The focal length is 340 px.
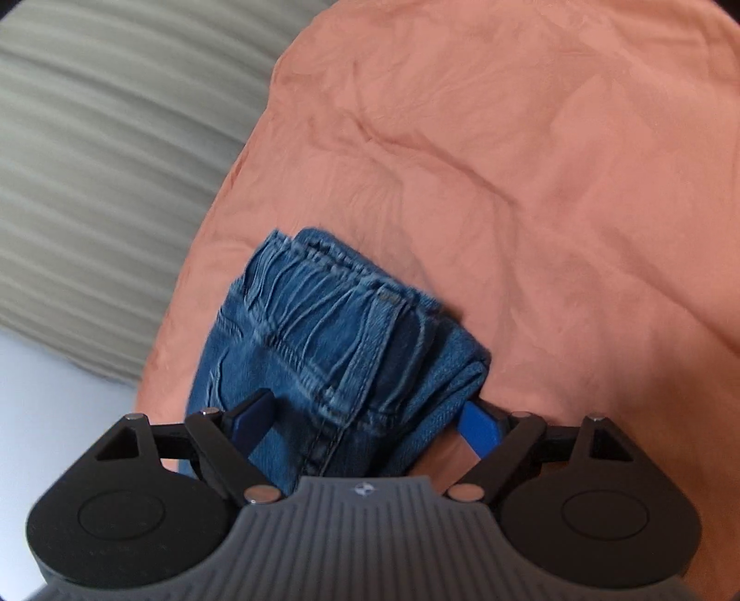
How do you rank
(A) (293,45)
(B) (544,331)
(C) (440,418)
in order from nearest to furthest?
(B) (544,331)
(C) (440,418)
(A) (293,45)

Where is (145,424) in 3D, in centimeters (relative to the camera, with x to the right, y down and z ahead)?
(-6.2, 3.0, 7.5)

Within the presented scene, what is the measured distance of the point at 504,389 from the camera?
113 mm

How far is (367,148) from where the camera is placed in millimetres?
252

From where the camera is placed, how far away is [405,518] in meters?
0.050

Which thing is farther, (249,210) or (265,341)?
(249,210)

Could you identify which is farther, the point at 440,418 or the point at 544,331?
the point at 440,418

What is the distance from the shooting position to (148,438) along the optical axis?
0.068 meters

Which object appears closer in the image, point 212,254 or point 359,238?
point 359,238

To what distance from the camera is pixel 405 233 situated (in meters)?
0.178

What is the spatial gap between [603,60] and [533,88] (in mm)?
44

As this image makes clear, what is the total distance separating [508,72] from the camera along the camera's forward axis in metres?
0.151

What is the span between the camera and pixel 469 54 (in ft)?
0.620

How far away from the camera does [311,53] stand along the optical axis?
18.73 inches

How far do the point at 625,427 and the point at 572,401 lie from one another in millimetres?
20

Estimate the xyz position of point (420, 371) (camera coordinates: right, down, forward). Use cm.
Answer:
(1.8, 2.2, 12.8)

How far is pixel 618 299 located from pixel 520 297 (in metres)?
0.038

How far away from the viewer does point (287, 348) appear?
15.4 cm

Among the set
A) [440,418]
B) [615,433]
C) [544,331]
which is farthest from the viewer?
[440,418]

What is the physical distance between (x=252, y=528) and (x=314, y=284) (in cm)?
13.0

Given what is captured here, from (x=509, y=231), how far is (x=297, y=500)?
4.56 inches

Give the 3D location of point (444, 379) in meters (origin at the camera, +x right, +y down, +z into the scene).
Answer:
(0.026, 0.025, 0.123)

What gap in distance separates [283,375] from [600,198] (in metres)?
0.144
